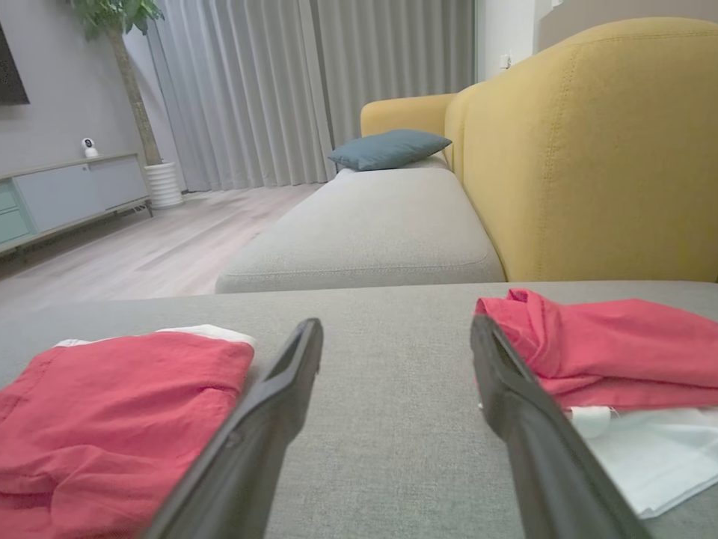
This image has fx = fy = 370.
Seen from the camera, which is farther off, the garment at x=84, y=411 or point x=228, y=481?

The garment at x=84, y=411.

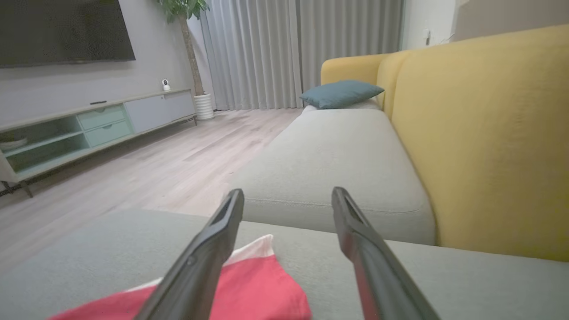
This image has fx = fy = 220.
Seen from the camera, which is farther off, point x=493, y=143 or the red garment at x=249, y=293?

Point x=493, y=143.

